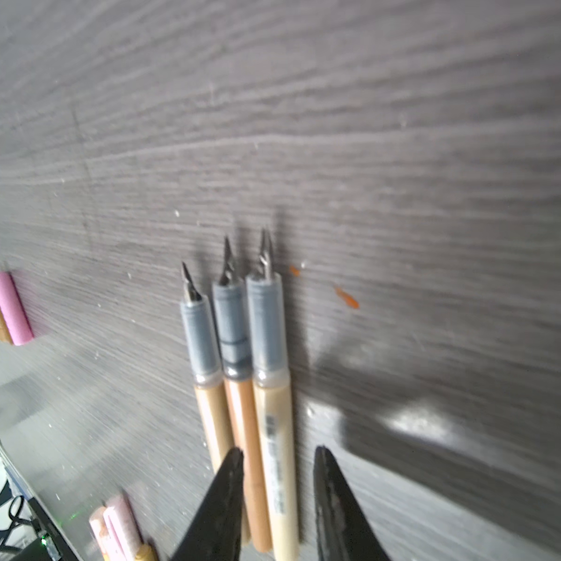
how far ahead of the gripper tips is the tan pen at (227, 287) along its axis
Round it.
The approach depth from the fingertips to the tan pen at (227, 287) is about 2 centimetres.
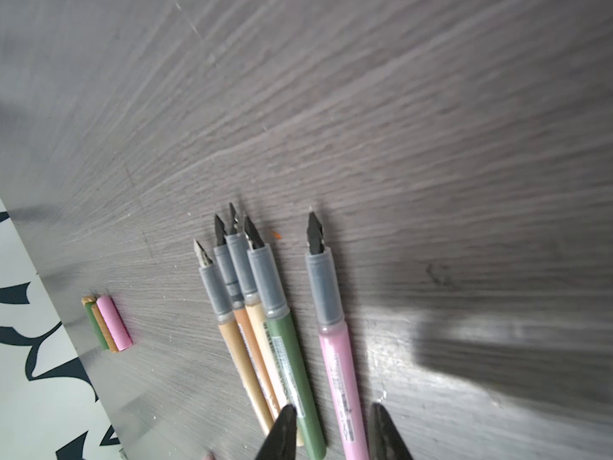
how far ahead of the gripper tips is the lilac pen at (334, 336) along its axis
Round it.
The approach depth from the fingertips to the lilac pen at (334, 336) is about 2 centimetres.
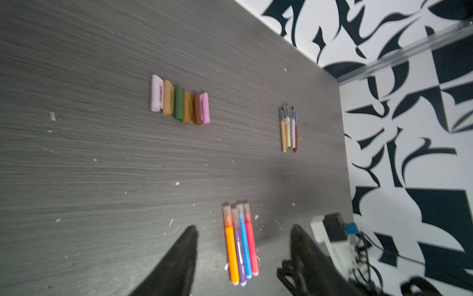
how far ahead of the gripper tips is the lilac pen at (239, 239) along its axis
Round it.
The approach depth from the fingertips to the lilac pen at (239, 239) is about 15 centimetres.
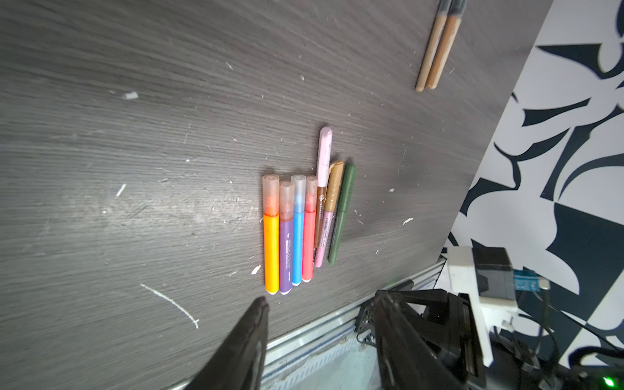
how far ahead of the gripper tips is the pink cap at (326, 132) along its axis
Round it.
The approach depth from the fingertips to the pink cap at (326, 132) is about 15 centimetres.
